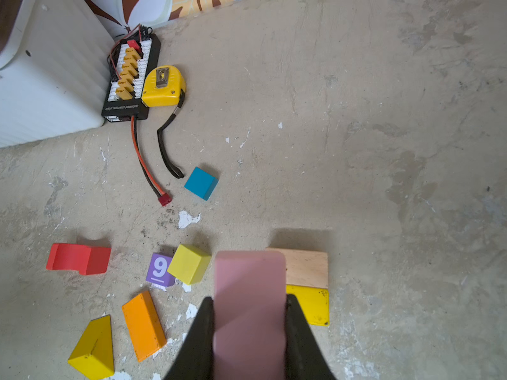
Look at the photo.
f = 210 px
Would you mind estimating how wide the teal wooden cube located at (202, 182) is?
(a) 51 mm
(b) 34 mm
b
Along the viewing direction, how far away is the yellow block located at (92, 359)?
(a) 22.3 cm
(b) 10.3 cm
a
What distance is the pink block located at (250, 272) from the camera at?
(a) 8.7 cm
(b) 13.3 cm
a
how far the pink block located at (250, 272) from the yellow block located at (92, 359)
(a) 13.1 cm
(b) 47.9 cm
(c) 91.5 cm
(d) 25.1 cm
d
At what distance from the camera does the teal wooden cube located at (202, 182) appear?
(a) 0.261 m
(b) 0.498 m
a
